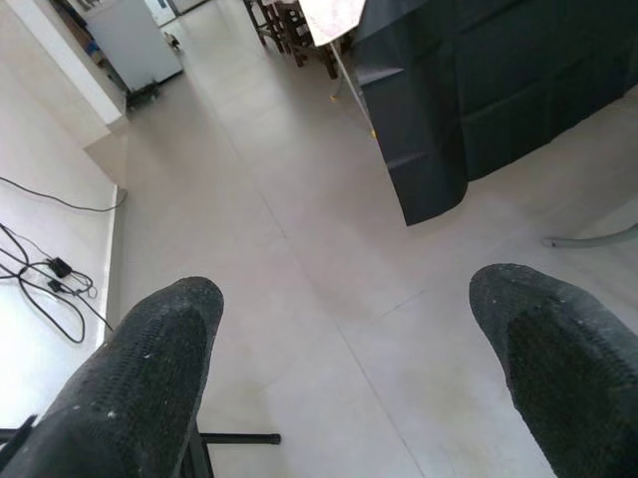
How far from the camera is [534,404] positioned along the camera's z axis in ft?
0.252

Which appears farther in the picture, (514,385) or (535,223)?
(535,223)

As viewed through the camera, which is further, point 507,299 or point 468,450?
point 468,450

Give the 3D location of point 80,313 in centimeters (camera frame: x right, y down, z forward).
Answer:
(-74.8, 22.5, 125.1)

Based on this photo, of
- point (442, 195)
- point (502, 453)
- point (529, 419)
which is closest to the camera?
point (529, 419)

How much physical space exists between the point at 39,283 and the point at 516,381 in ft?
4.474

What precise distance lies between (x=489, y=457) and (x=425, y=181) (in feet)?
1.878

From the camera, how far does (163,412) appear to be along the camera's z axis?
0.219 feet

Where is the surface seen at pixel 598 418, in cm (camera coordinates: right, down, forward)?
(4.2, 2.7, 6.2)

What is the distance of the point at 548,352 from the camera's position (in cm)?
7.2

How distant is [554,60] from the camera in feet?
2.851

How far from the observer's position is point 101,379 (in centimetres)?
6.1

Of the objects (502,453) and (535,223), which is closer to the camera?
(502,453)

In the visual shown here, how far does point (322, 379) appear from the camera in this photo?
3.230 feet

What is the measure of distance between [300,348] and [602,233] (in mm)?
772

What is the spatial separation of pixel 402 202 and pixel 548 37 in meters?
0.453

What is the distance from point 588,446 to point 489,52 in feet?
2.969

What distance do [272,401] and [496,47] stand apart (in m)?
0.936

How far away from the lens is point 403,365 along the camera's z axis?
36.36 inches

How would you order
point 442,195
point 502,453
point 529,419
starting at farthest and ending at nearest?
point 442,195, point 502,453, point 529,419

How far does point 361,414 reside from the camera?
0.892m

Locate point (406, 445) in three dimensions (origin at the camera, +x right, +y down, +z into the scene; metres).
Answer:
(0.167, 0.414, 0.818)

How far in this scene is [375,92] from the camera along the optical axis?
2.596ft
